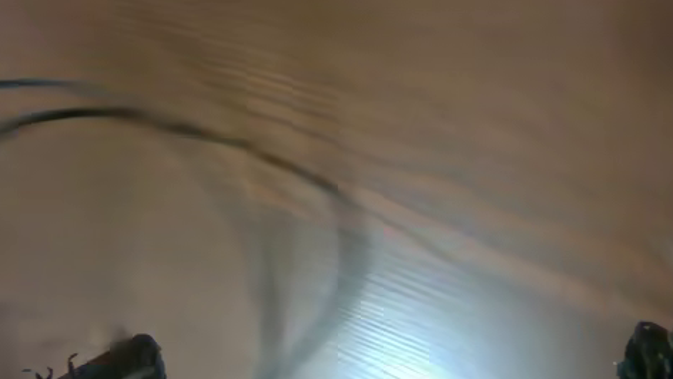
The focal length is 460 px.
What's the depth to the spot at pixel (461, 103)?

27.2 cm

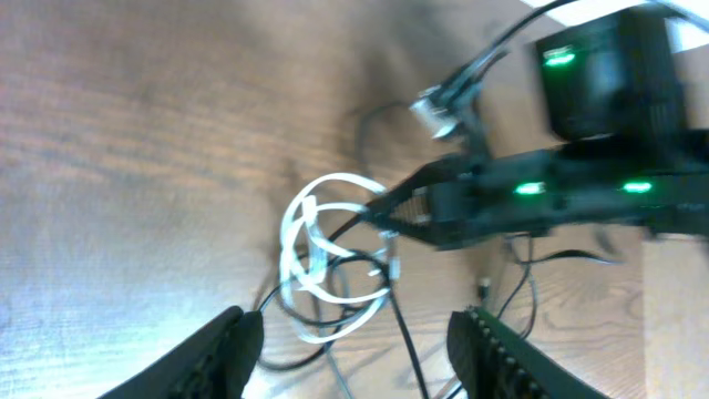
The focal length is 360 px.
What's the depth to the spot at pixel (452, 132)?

28.6 cm

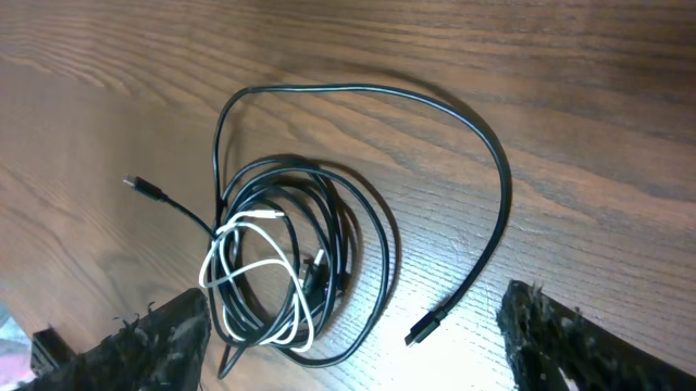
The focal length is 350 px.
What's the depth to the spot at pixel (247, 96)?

30.1 cm

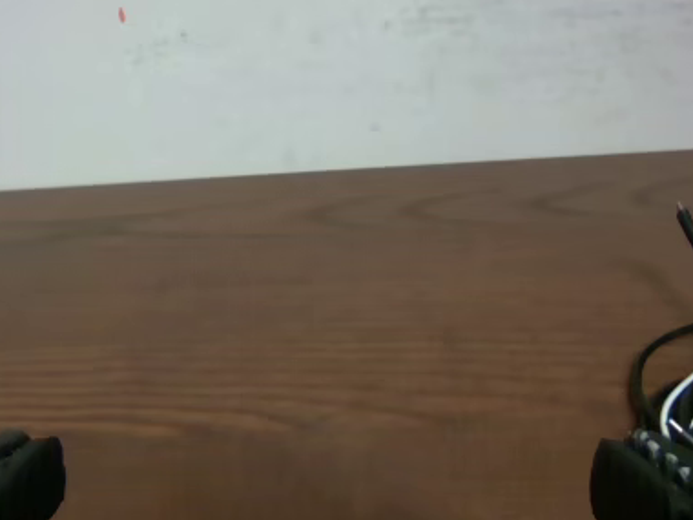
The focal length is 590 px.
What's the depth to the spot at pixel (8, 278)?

46.8 cm

